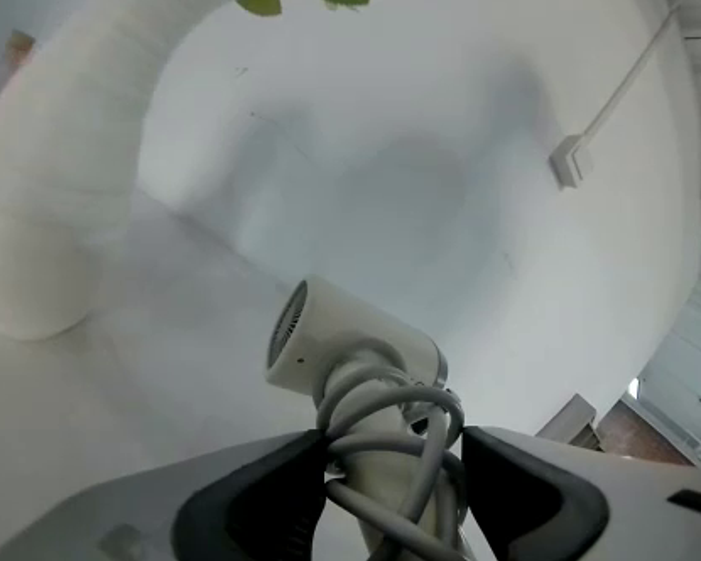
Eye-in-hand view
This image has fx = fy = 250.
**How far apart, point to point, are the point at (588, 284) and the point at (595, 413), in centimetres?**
About 66.4 centimetres

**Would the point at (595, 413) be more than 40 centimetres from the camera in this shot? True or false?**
True

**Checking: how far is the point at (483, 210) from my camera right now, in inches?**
About 16.9 inches

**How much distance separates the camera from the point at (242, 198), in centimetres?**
About 35.7 centimetres

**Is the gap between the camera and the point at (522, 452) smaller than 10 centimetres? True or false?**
True

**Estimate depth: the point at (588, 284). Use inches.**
About 22.3 inches

